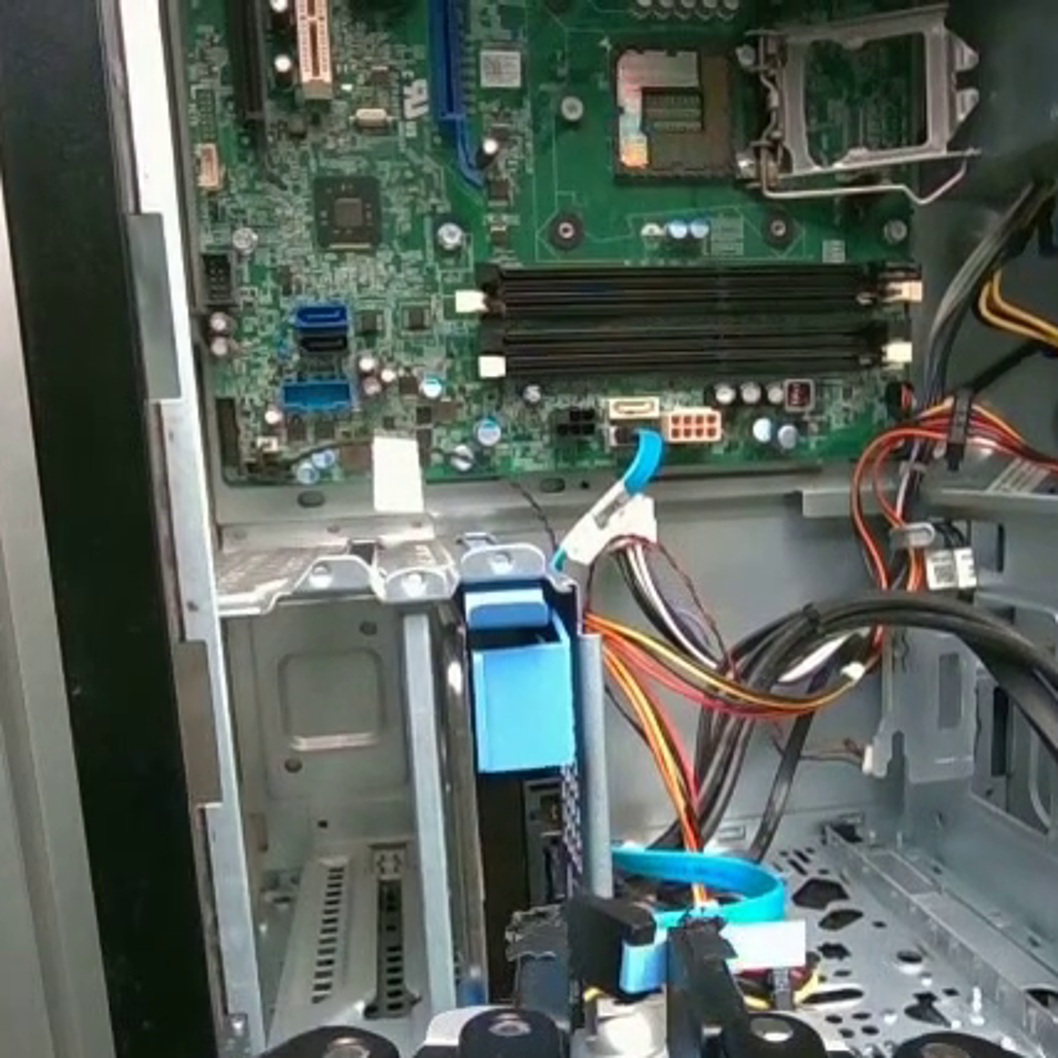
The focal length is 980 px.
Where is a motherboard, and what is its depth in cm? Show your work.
Pixel: (491, 241)
Endpoints: (196, 244), (907, 219)
Span in pixels = √((907 − 196)² + (244 − 219)²) = 711 px
Actual span ≈ 24.6 cm
Distance = focal length × actual span / span in pixels = 980 × 24.6 / 711 = 33.9 cm
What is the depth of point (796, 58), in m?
0.329
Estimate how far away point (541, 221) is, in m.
0.330
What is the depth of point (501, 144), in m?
0.324
